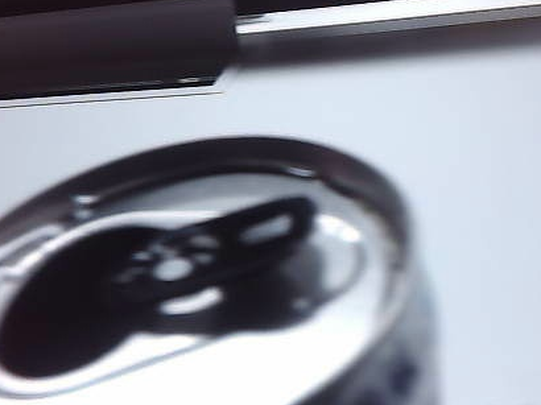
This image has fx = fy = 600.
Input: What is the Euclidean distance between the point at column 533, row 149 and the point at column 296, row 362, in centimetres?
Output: around 20 centimetres
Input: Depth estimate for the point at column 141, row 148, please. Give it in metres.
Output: around 0.44 metres
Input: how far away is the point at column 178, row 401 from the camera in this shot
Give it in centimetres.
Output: around 24 centimetres
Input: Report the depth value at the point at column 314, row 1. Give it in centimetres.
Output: around 56 centimetres
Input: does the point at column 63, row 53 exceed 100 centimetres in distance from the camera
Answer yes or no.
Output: no
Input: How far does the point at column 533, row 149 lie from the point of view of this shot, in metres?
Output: around 0.34 metres
